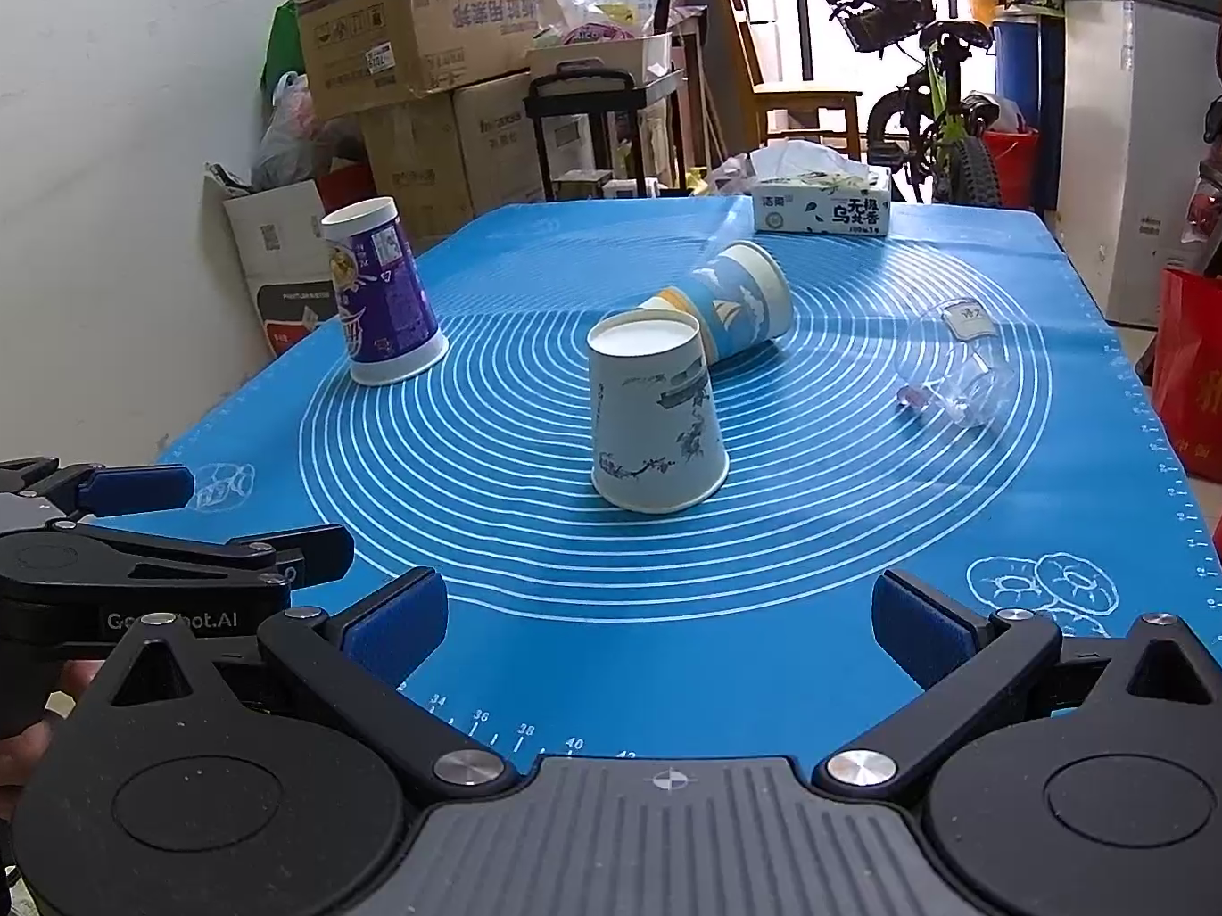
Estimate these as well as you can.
If the white cup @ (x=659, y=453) should be pushed toward the bicycle, do the fingers go on its left or right side in the camera image?
left
Would an on-camera flash light the white cup less strongly than the bicycle?
no
Is it wrong to say that the bicycle sits right of the white cup from the camera's point of view?
no
First claim: the white cup is nearer the camera than the bicycle. Second claim: the bicycle is nearer the camera than the white cup. Which is false, the first claim or the second claim?
the second claim
